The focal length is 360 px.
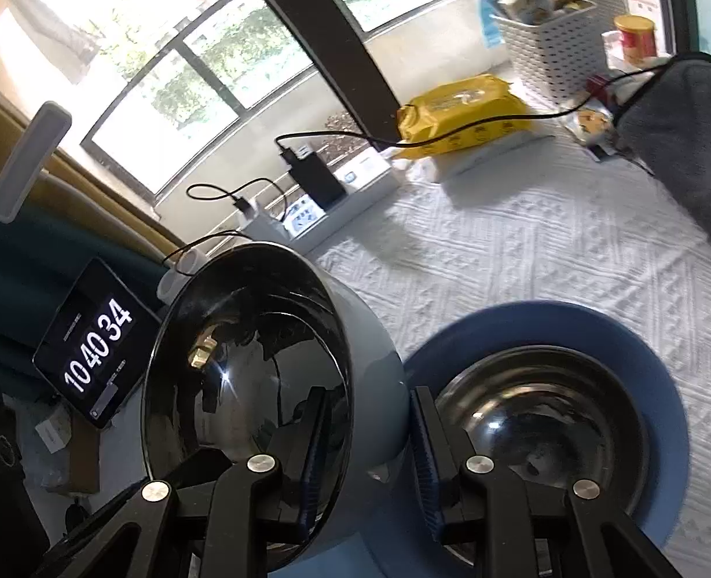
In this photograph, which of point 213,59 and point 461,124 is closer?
point 461,124

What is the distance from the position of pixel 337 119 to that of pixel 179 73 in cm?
89.2

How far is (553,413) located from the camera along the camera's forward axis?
0.15m

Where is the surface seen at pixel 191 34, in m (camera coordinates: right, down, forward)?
(-0.829, -1.277, 1.307)

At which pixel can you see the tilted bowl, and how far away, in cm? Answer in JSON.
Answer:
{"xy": [281, 365], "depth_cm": 15.8}

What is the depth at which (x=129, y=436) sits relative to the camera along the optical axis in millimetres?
434

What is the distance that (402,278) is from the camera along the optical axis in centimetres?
33.2

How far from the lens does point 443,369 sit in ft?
0.63

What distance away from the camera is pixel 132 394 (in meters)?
0.48

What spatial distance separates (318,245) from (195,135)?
1775 mm

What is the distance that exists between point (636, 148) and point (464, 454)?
0.32 metres

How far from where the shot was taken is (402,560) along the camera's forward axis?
5.55 inches

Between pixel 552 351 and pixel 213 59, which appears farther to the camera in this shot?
pixel 213 59

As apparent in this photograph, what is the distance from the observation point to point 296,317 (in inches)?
6.05

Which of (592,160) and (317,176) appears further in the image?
(317,176)

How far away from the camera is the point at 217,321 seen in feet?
0.52

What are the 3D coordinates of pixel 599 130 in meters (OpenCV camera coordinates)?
(0.234, -0.157, 0.262)

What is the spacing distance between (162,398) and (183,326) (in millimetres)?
36
